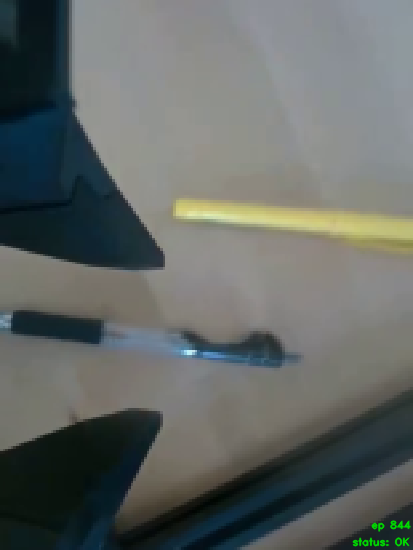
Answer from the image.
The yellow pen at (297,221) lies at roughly 18.5 cm from the camera.
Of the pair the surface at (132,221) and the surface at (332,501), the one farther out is the surface at (332,501).
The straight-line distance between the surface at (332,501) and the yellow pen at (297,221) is 13.6 cm.
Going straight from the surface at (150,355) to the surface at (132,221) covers 10.7 cm.
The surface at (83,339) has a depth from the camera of 17.1 cm.
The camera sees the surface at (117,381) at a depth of 17.4 cm.
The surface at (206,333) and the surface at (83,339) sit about 5.8 cm from each other.
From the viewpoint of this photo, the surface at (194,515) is 16.2 cm away.
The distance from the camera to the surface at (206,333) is 17.9 cm.
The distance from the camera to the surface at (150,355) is 17.6 cm.
